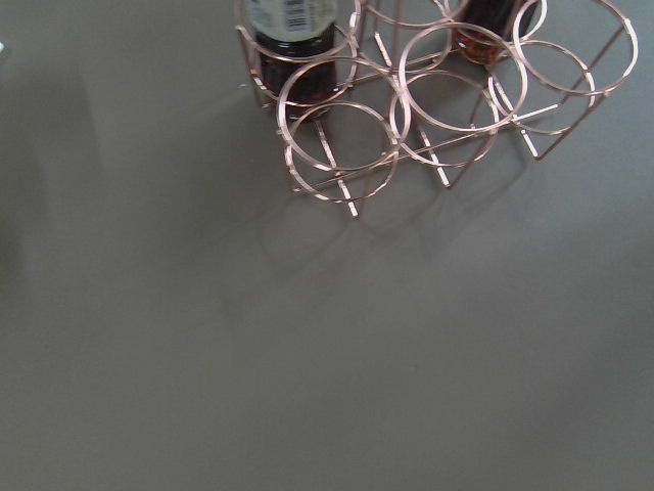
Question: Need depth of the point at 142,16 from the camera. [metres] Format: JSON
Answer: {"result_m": 0.457}

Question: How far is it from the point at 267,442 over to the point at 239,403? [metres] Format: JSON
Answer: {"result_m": 0.037}

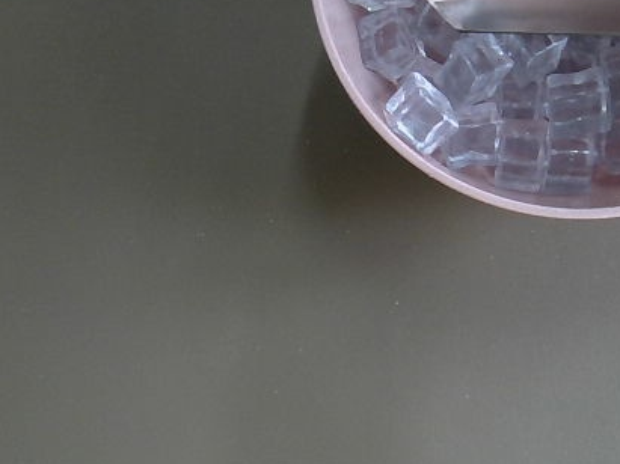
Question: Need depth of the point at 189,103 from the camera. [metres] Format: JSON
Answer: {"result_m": 0.367}

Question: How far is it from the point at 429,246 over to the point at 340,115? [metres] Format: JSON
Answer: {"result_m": 0.079}

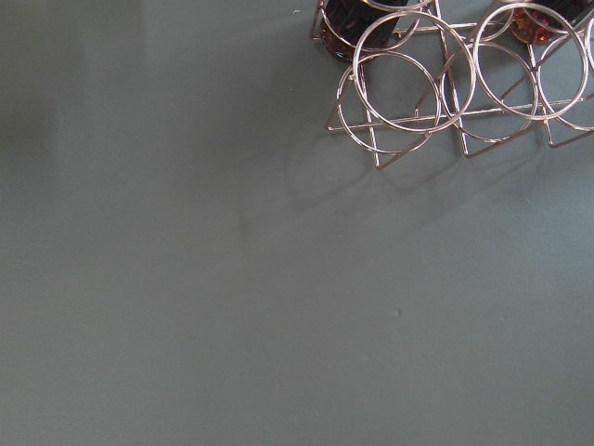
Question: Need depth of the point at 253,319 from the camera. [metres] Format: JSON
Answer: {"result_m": 0.381}

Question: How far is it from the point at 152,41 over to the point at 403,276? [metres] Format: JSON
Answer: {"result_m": 0.316}

